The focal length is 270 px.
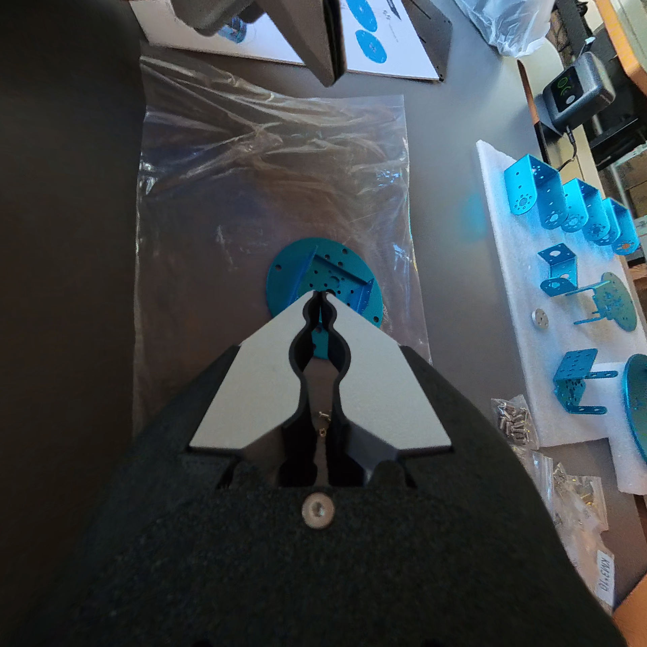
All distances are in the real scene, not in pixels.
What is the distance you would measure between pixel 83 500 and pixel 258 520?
102 millimetres

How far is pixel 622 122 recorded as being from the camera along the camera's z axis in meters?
1.17

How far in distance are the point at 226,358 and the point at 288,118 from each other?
189 mm

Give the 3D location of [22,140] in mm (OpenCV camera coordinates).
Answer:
(-137, -83, 123)

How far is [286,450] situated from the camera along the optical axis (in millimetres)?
71

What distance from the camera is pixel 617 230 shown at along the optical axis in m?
0.34

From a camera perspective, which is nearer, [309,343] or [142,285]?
[309,343]

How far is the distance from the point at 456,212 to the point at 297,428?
0.26 m

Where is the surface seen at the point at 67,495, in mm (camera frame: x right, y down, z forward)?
(-96, 64, 102)

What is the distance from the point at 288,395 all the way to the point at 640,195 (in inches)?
185.56

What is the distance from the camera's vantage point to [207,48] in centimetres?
17.9

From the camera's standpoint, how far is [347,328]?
105 millimetres

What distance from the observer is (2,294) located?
0.354ft

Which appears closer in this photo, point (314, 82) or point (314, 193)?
point (314, 193)

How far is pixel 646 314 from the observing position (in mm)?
2431

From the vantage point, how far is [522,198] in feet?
0.93
